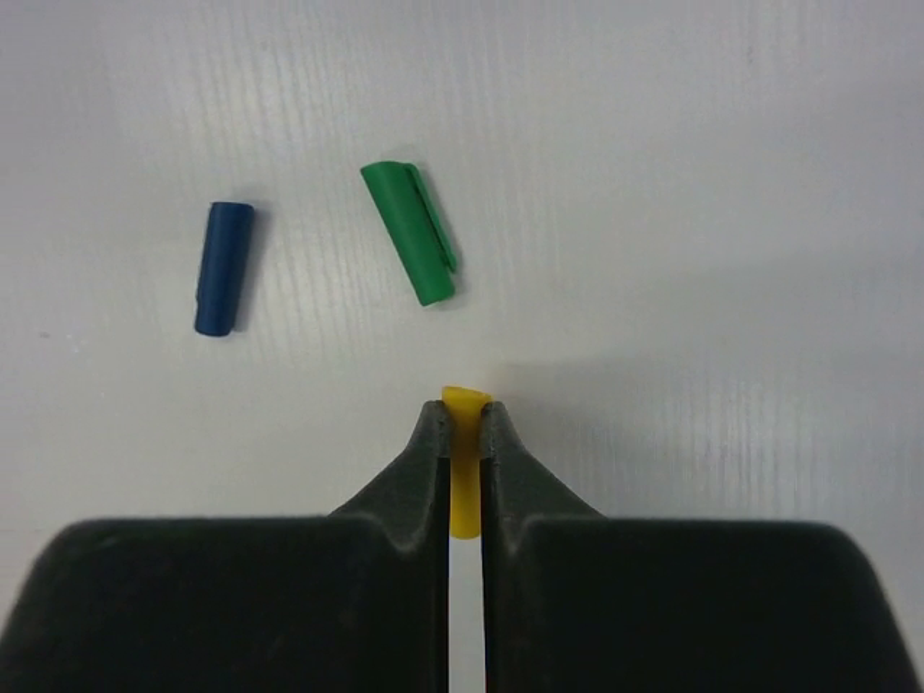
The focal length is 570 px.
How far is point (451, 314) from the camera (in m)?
0.168
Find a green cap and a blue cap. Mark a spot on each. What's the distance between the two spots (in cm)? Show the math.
Green cap: pixel (396, 186), depth ≈ 15.5 cm
Blue cap: pixel (228, 227), depth ≈ 16.6 cm
Gap in the image plane ≈ 5.2 cm
Depth gap = 16.6 - 15.5 = 1.1 cm
Distance = sqrt(gap in the image plane^2 + depth gap^2) = sqrt(5.2^2 + 1.1^2) = 5.3 cm
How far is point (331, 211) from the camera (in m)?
0.169
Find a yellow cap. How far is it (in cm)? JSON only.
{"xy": [464, 403], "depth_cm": 14.1}
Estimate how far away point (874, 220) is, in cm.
14.5
